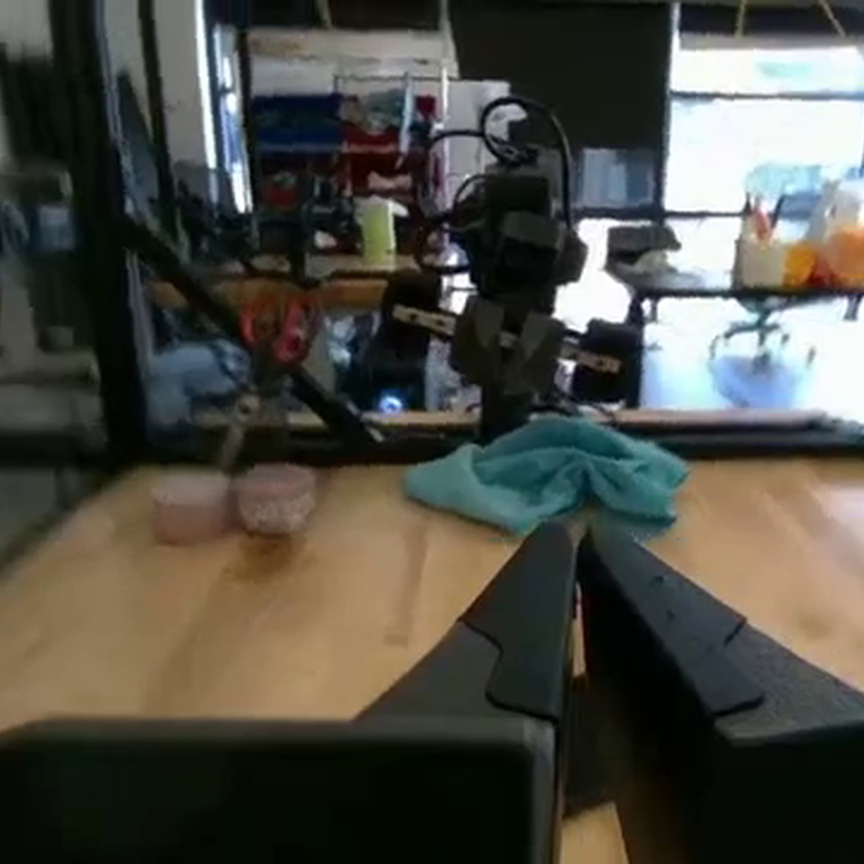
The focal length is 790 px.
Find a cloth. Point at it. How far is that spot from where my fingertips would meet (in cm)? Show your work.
Where the fingertips would meet: pixel (597, 568), depth ≈ 10.9 cm
Cloth: pixel (548, 471), depth ≈ 65.6 cm
Forward = object depth - fingertip depth = 65.6 - 10.9 = 54.7 cm
Right of the fingertips ≈ 1.2 cm
Down from the fingertips ≈ 1.3 cm
Total distance = √(forward² + right² + down²) = √(54.7² + 1.2² + 1.3²) = 54.7 cm
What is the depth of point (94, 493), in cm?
66.9
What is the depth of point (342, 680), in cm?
41.8
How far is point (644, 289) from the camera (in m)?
2.331
